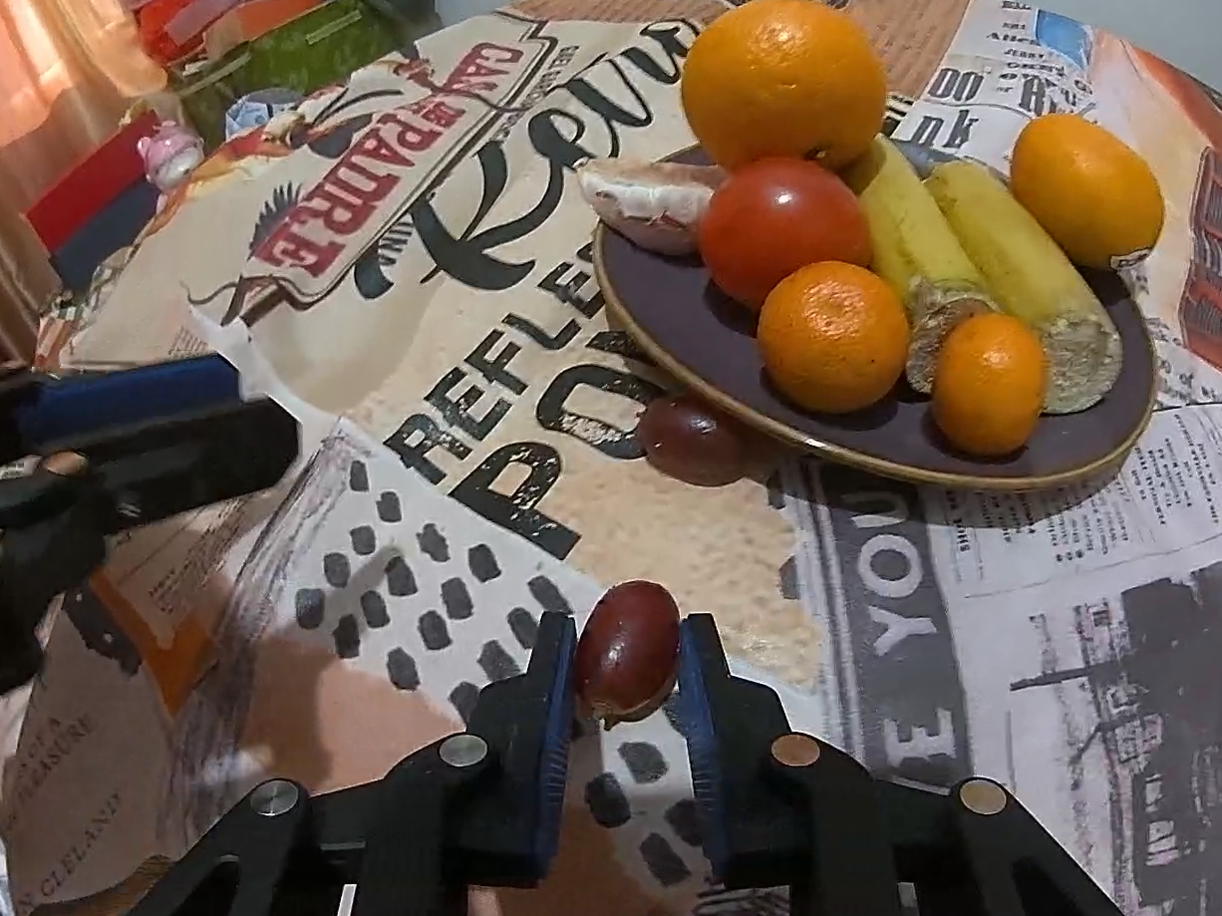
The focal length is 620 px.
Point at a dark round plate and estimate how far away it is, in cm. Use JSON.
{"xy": [668, 303], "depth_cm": 17.4}
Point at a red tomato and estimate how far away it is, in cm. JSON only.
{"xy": [778, 213], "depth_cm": 14.7}
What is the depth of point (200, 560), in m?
0.15
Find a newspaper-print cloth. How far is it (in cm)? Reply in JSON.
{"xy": [1023, 654], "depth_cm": 11.6}
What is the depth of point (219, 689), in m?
0.12
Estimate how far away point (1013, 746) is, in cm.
10.5
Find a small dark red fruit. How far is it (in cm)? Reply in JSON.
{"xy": [624, 672], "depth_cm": 11.3}
